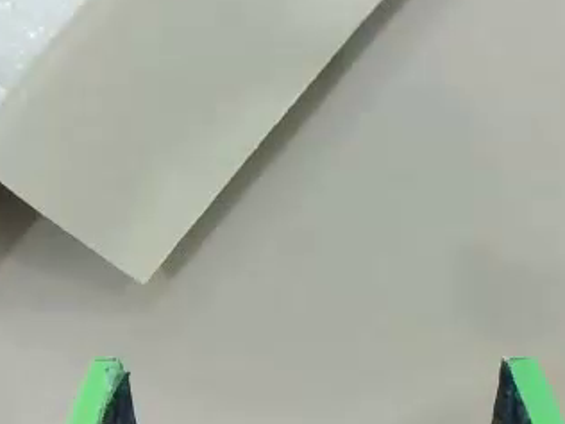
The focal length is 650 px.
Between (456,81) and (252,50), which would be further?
(456,81)

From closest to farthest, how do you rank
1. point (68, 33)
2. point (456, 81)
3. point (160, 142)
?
point (68, 33) → point (160, 142) → point (456, 81)

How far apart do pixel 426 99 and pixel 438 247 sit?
96 mm

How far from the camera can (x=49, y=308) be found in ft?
1.329

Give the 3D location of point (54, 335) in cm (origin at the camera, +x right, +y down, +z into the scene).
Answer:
(-15.1, 8.0, 40.2)

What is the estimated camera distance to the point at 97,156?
345 mm

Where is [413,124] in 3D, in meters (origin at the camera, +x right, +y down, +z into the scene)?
(0.083, -0.056, 0.403)

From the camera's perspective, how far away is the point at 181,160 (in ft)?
1.198

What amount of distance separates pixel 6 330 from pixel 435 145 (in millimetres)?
308

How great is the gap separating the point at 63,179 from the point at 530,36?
31.1 centimetres

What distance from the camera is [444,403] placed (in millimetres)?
375

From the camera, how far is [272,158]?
40.7 centimetres

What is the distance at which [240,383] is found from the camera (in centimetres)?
38.8

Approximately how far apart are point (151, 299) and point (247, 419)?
0.095 metres

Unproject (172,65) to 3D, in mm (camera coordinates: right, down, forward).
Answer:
(-62, -81, 350)

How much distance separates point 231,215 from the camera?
1.324 feet

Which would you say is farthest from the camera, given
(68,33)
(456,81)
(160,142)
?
(456,81)

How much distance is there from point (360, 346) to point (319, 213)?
0.085m

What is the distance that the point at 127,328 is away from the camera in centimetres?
39.9

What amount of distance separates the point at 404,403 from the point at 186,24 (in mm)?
257

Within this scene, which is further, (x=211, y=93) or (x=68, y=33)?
(x=211, y=93)

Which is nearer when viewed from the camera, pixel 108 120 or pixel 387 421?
pixel 108 120

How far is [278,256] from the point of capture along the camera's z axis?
15.65 inches
